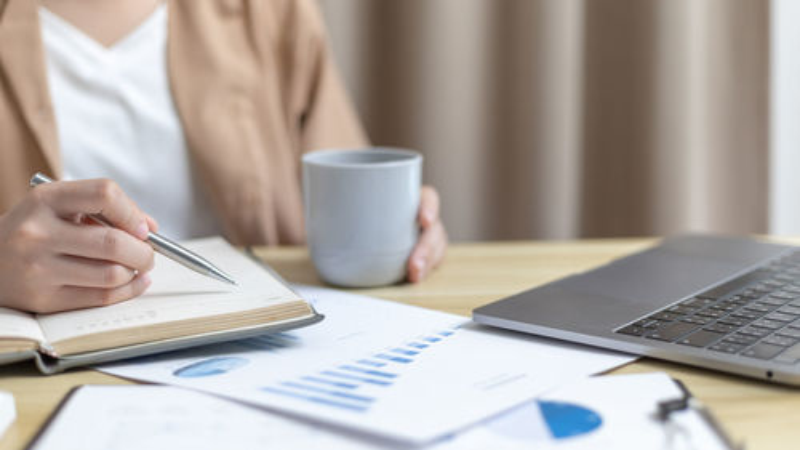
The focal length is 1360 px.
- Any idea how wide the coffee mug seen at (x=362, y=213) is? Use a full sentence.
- The estimated width of the coffee mug seen at (x=362, y=213) is 0.077 meters.
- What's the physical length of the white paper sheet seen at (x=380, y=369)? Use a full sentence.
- Taking its longest dimension, the white paper sheet seen at (x=380, y=369) measures about 0.298 meters.
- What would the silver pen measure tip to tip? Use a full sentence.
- At its longest, the silver pen measures roughly 0.146 meters.
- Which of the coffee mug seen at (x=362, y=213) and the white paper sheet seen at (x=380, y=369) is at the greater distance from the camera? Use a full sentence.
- In this photo, of the coffee mug seen at (x=362, y=213) and the white paper sheet seen at (x=380, y=369), the more distant one is the coffee mug.
